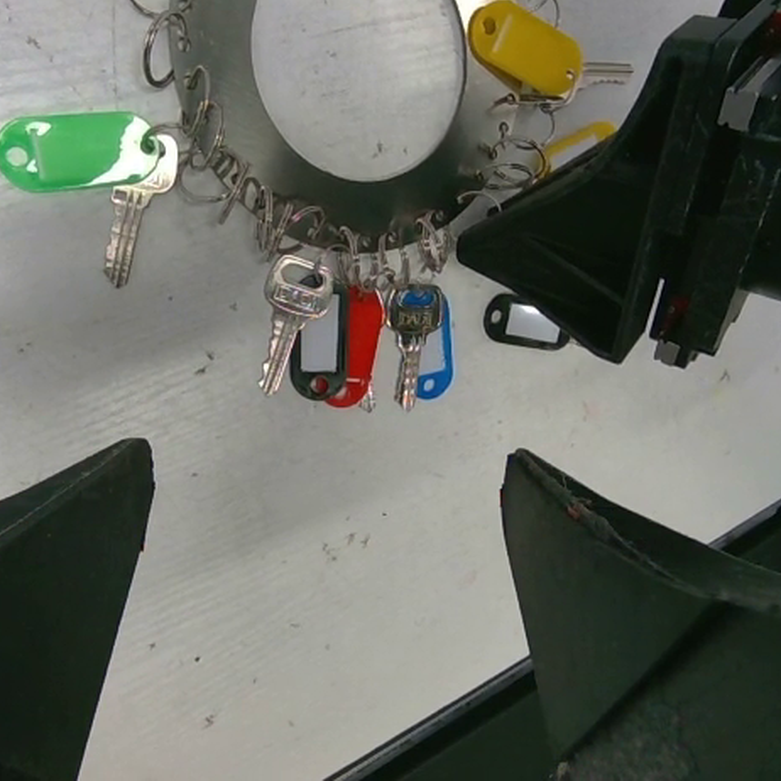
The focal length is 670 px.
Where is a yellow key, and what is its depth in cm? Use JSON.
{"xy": [528, 53], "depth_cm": 25.3}
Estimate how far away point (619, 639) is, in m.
0.083
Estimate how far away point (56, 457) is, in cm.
22.8
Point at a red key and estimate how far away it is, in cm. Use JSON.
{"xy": [362, 303], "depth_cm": 26.0}
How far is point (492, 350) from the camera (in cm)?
29.7
